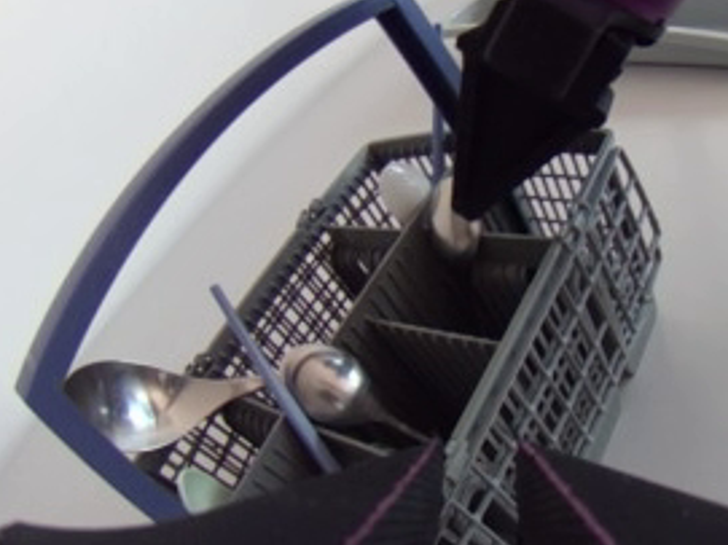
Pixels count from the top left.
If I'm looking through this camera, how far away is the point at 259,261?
56.5 centimeters
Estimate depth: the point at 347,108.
71.6 centimeters
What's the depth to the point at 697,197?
34.0 centimeters
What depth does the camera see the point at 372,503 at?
6.8 centimeters
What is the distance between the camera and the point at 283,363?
24.0 centimeters
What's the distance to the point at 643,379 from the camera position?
27.9 centimeters
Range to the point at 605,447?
26.6 centimeters
